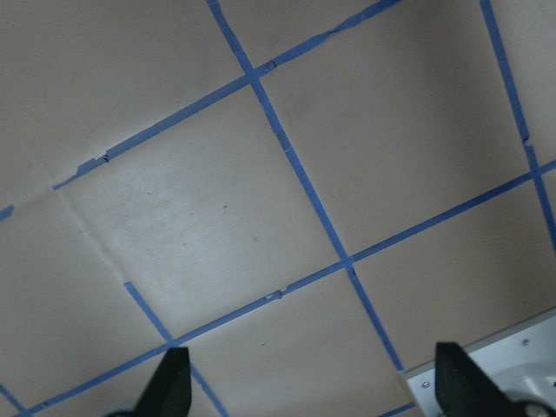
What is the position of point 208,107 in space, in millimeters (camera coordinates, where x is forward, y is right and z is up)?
(422, -74, 106)

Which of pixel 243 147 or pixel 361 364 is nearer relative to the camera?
pixel 243 147

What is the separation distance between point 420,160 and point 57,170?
0.398 metres

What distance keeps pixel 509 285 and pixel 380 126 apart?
267 mm

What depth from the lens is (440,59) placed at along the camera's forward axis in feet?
1.357

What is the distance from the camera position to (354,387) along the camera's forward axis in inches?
21.74

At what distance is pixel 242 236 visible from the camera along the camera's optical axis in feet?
1.551

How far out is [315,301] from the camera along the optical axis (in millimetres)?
505

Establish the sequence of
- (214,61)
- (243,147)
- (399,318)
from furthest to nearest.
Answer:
(399,318) → (243,147) → (214,61)

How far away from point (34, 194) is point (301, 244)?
0.306 meters

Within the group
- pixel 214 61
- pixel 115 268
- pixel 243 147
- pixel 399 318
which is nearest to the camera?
pixel 214 61

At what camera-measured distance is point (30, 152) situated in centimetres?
43.2

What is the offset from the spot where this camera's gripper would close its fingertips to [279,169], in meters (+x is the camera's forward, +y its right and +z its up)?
(0.287, -0.012, 0.101)

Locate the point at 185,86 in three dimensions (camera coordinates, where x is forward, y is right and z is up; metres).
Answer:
(0.415, -0.097, 0.125)

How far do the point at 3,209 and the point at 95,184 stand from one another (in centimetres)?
11.1

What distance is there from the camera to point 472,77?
42.1 cm

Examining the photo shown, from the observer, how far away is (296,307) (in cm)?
50.7

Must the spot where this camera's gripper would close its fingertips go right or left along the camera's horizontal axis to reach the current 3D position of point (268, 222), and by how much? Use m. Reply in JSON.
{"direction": "left", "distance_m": 0.024}

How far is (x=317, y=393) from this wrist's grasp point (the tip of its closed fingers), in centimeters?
44.1

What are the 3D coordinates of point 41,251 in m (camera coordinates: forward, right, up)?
(0.471, -0.279, -0.050)

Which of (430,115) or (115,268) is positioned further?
(115,268)

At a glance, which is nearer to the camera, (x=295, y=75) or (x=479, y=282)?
(x=295, y=75)

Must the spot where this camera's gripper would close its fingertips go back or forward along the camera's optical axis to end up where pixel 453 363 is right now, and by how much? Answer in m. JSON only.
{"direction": "back", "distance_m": 0.031}

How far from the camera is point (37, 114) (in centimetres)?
41.9

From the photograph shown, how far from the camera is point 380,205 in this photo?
1.524 feet

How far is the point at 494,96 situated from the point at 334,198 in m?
0.200

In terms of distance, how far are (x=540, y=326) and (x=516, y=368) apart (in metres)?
0.068
